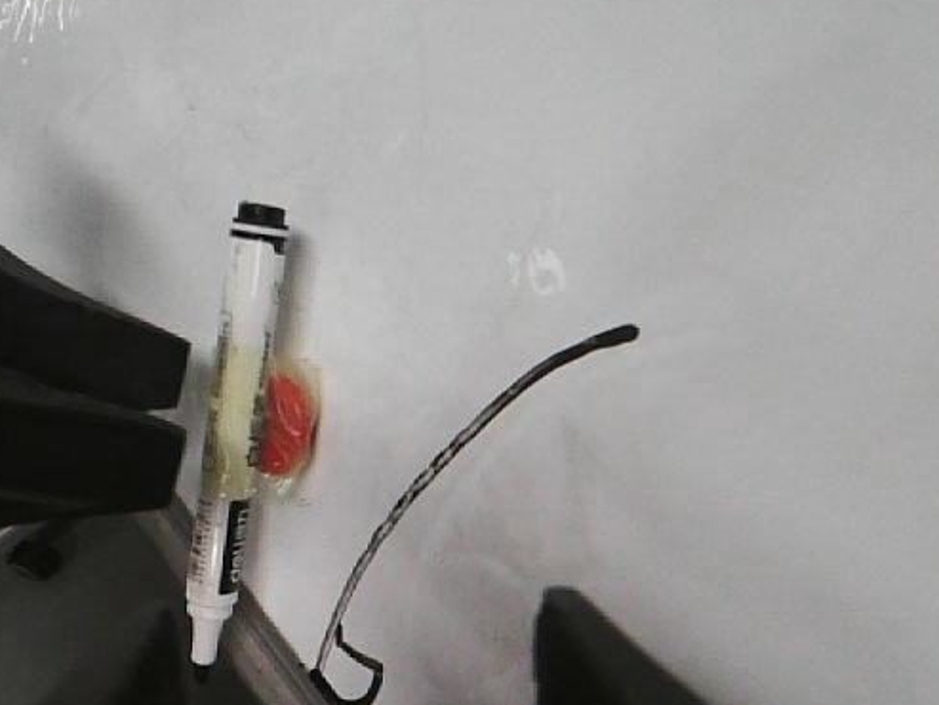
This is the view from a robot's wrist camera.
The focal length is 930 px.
Can u tell how long the marker is
[metres]
0.143 meters
I'm about to grab the marker. How wide is it in metres?
0.015 meters
What distance separates the whiteboard from the camera in metres?
0.225 meters
